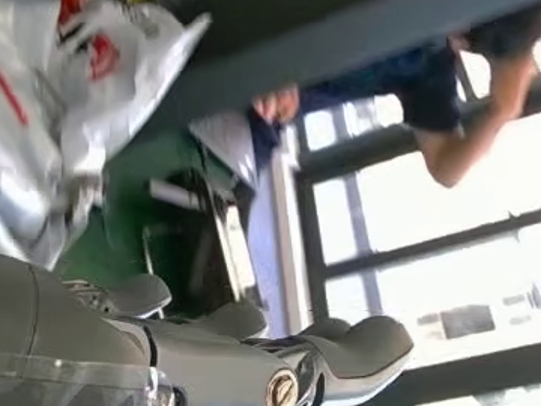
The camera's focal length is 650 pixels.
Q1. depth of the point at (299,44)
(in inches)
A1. The point at (299,44) sits about 11.7 inches away.

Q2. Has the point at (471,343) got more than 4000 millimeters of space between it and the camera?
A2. no

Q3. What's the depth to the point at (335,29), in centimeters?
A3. Approximately 29.3 centimeters.

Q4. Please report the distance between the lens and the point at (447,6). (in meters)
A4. Its depth is about 0.287 meters.

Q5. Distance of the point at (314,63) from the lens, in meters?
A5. I'd estimate 0.308 meters.

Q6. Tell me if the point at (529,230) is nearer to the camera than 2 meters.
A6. no

